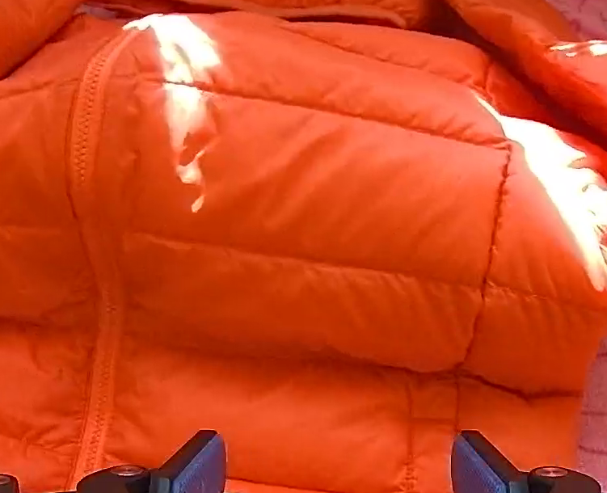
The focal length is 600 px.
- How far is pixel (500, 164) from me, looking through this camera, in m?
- 0.201m
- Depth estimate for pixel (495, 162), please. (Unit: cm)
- 20.2cm
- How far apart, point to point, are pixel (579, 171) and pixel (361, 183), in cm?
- 8.3cm
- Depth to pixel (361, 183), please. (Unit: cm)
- 20.2cm
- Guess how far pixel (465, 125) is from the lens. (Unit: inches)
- 8.2in
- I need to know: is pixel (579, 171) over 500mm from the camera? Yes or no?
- no
